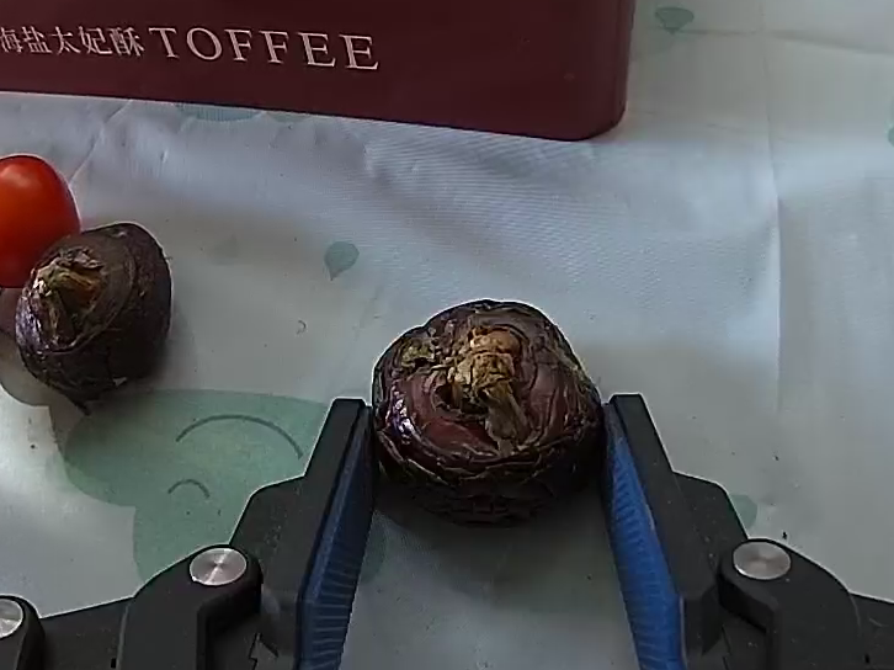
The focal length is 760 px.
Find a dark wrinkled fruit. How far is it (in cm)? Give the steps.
Location: (487, 411)
Edge pixels: (388, 472), (576, 360)
Span in the image = √((576 − 388)² + (472 − 360)²) = 219 px
Physical span ≈ 3.4 cm
Depth = focal length × physical span / span in the image = 760 × 3.4 / 219 = 11.8 cm
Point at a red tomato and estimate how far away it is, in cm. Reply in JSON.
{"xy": [14, 206], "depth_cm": 13.8}
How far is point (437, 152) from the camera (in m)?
0.173
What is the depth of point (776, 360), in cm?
13.5
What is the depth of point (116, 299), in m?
0.129
